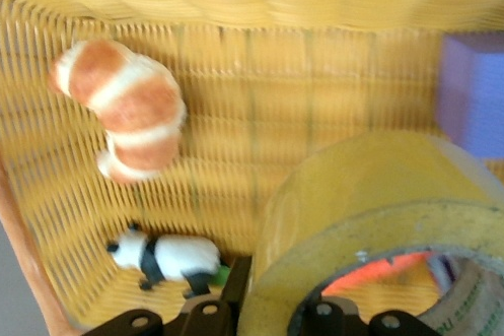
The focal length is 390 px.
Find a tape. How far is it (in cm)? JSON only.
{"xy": [380, 195], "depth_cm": 10.5}
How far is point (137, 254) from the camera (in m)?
0.309
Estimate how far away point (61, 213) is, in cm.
29.6
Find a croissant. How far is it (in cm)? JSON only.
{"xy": [132, 93], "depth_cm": 23.4}
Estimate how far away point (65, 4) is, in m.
0.240
